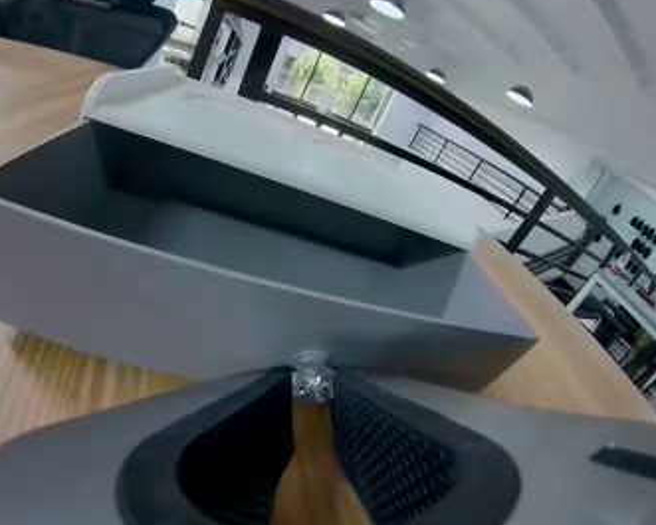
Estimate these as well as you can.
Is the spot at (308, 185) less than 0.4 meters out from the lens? yep
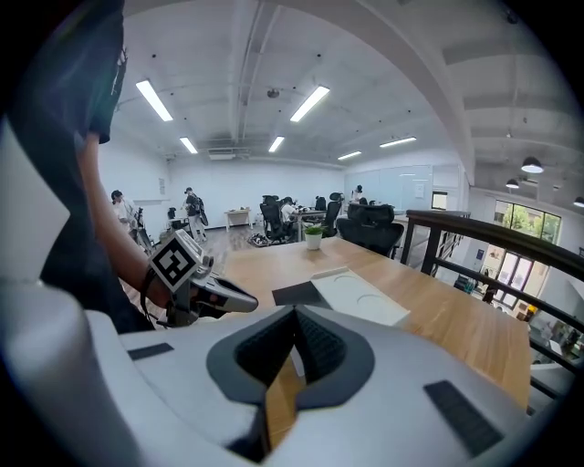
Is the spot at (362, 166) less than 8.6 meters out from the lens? yep
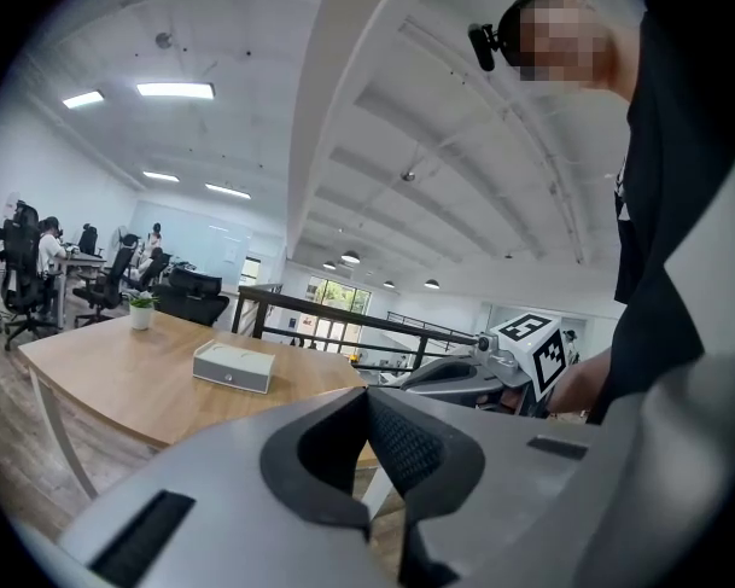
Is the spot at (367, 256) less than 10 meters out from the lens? yep
